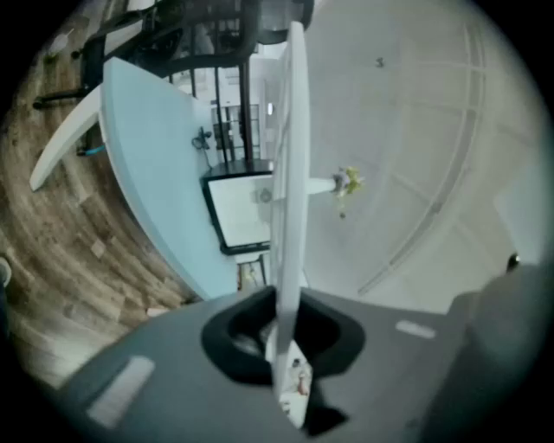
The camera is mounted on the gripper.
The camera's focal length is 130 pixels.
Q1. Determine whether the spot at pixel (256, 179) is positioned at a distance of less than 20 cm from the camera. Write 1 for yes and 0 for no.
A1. 0

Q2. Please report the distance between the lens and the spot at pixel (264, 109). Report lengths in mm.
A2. 3663 mm

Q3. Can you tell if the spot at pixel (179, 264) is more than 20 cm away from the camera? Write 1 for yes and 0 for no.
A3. 1

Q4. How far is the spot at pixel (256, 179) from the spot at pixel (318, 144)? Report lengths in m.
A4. 3.854 m

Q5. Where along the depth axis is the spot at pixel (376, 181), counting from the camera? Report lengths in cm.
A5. 239.1 cm

